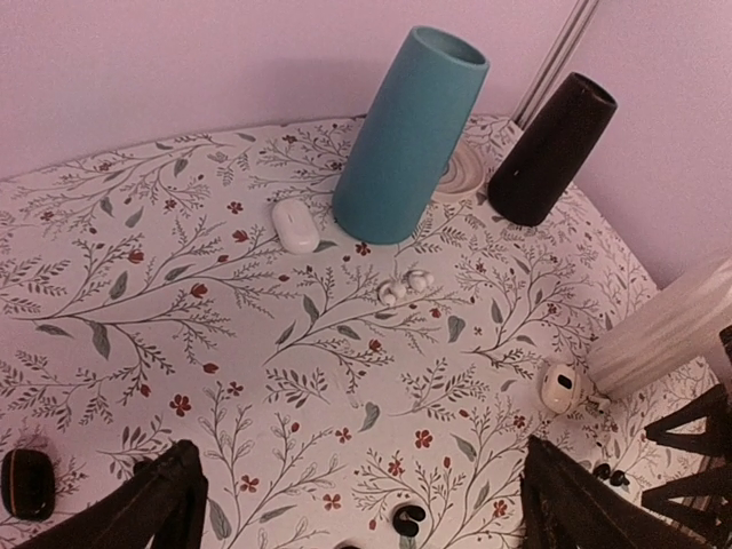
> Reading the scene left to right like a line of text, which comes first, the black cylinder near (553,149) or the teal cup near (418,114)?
the teal cup
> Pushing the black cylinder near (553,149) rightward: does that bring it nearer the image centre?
no
